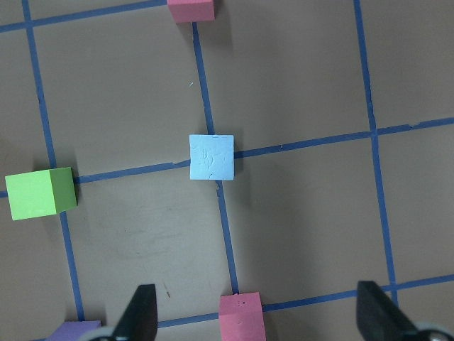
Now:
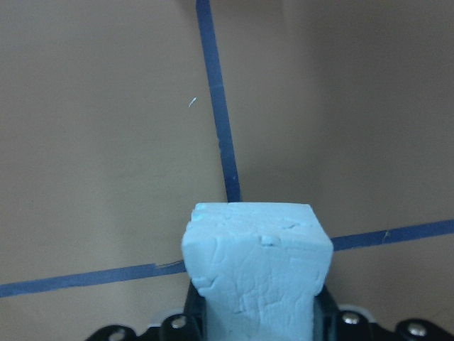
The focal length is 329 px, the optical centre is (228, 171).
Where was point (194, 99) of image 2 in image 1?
[192, 83]
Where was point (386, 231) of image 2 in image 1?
[281, 145]
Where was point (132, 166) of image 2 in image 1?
[162, 114]
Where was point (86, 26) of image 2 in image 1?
[141, 49]
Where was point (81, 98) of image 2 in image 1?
[138, 82]
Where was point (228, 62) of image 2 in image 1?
[207, 66]
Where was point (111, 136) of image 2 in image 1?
[152, 100]
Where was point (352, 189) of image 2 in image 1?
[265, 125]
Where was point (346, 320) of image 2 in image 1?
on the gripper
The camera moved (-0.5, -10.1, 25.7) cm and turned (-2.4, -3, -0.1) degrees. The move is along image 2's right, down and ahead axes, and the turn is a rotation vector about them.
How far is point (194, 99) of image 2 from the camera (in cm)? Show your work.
Same point in image 1: (192, 83)
Lens distortion: small
With the camera's turn undone = (192, 83) rotated by (2.4, 3, 0.1) degrees = (209, 68)
Parallax in y = 68 − 99 = -31 px
Pixels from centre = 68 − 171 = -103 px
Depth = (focal length × move down − pixels from centre × move ahead) / parallax = (329 × (-10.1) − (-103) × 25.7) / (-31) = (-3322.9 − (-2647.1)) / (-31) = -675.8 / (-31) = 21.8 cm
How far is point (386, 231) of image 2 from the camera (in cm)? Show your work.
Same point in image 1: (281, 145)
Lens distortion: small
With the camera's turn undone = (281, 145) rotated by (2.4, 3, 0.1) degrees = (299, 131)
Parallax in y = 131 − 231 = -100 px
Pixels from centre = 131 − 171 = -40 px
Depth = (focal length × move down − pixels from centre × move ahead) / parallax = (329 × (-10.1) − (-40) × 25.7) / (-100) = (-3322.9 − (-1028)) / (-100) = -2294.9 / (-100) = 22.9 cm
